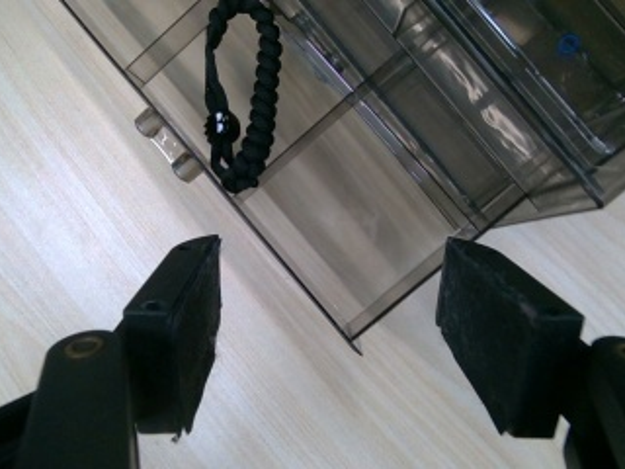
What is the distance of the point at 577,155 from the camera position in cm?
12.3

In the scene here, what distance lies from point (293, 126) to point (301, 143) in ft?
0.034

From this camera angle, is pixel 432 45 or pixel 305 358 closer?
pixel 432 45

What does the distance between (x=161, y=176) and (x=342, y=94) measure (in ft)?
0.344

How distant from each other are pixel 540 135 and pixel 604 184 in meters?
0.021

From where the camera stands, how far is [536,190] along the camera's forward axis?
5.65 inches

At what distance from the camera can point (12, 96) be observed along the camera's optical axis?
220 mm

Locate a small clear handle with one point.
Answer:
(163, 141)

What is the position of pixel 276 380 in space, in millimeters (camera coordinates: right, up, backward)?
(-19, -74, -216)

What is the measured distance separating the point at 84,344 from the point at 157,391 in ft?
0.046

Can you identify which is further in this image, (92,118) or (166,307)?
(92,118)

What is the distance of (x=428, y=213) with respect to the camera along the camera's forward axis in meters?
0.222

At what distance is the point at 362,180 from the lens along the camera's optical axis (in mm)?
222

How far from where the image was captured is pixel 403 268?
8.68 inches

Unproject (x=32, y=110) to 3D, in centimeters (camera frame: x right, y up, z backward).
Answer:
(-15.2, 6.7, -22.0)

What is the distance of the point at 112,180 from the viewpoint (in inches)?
8.61

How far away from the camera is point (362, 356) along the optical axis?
0.702 ft

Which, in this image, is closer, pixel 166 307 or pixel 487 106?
pixel 166 307

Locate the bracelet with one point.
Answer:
(247, 96)
